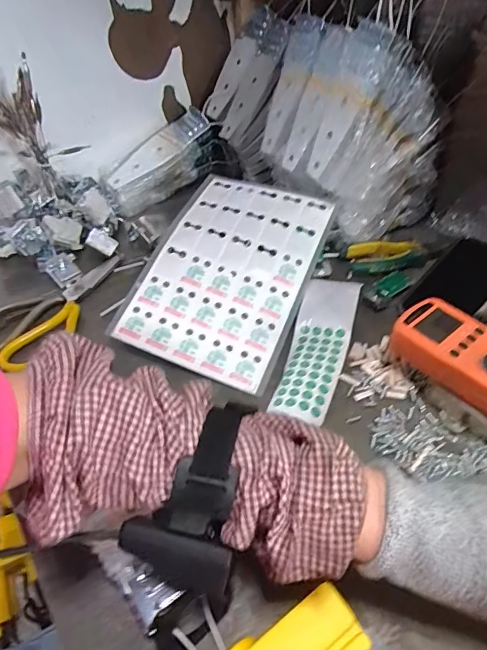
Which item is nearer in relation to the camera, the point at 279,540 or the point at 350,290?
the point at 279,540

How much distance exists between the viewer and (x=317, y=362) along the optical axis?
44.3cm

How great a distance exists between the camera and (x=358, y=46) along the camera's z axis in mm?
446

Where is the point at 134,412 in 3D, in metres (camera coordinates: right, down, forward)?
(-0.060, 0.048, 0.238)

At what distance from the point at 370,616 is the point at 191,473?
0.18 m

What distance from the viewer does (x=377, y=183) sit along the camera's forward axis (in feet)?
1.70

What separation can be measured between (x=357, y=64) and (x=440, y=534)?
44.1cm

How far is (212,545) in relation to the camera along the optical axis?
259mm

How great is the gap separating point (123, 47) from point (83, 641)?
0.65m

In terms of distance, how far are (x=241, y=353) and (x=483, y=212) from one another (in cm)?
38.7

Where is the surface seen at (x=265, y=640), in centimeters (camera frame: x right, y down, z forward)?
(1.4, 20.1, 27.5)

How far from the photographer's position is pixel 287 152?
0.55 m

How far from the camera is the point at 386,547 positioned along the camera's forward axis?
0.785ft

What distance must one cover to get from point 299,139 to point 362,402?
327mm

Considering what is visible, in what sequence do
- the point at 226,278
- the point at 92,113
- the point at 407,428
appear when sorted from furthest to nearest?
the point at 92,113 → the point at 226,278 → the point at 407,428

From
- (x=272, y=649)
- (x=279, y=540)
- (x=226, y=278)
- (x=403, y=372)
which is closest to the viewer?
(x=279, y=540)

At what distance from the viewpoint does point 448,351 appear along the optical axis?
38.1 centimetres

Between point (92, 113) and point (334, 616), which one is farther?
point (92, 113)

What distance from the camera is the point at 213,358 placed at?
0.45 m

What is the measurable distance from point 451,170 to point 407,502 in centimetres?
49.9

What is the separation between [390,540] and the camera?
0.24 m

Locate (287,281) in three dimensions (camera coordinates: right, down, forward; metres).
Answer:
(0.050, -0.049, 0.487)

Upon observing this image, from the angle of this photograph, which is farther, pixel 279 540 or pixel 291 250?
pixel 291 250
